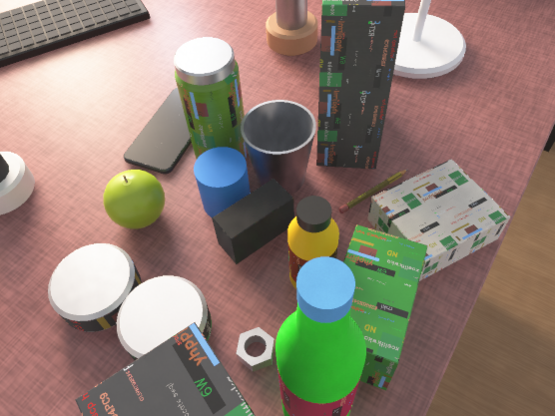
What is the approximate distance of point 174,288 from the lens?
0.478 metres

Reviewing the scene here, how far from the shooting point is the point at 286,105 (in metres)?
0.549

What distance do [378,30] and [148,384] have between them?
347mm

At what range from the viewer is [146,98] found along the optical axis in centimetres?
69.0

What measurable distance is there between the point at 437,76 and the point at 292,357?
506 mm

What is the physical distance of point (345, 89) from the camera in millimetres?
504

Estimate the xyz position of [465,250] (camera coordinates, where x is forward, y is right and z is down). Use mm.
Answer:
(511, 191, 43)

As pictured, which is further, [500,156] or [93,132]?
[93,132]

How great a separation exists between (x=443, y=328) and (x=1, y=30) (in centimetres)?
76.6

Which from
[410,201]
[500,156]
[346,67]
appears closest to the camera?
[346,67]

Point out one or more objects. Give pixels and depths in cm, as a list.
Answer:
- box [383,296]: 42.4 cm
- bottle [311,234]: 43.1 cm
- cup [279,135]: 58.1 cm
- can [160,313]: 46.4 cm

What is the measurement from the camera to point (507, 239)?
1.597 m

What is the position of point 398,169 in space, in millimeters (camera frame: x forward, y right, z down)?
(598, 144, -46)

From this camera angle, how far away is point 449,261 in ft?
1.680

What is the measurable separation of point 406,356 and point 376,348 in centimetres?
8.4

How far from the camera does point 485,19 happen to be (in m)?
0.761

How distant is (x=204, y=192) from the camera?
53.0cm

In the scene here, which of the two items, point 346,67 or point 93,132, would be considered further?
point 93,132
